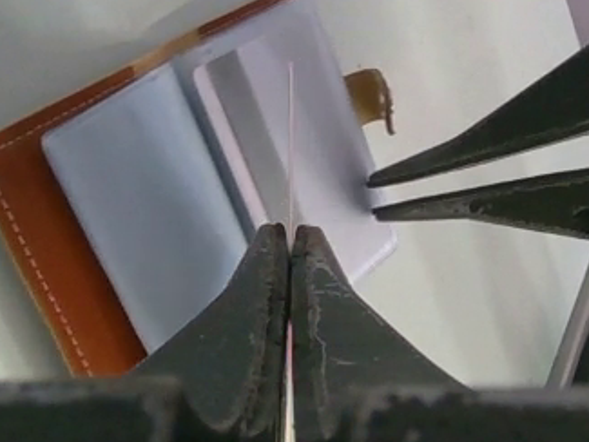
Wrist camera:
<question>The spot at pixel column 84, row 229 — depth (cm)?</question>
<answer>17.7 centimeters.</answer>
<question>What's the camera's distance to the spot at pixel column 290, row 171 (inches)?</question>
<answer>Roughly 9.6 inches from the viewpoint.</answer>
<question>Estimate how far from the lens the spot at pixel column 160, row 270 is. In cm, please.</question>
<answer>The spot at pixel column 160, row 270 sits about 19.7 centimeters away.</answer>
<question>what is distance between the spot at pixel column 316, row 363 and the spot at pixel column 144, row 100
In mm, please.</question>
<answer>roughly 135 millimeters</answer>
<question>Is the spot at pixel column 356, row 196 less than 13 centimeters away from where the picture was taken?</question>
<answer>no</answer>
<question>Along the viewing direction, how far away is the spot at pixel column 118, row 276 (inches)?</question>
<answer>7.2 inches.</answer>
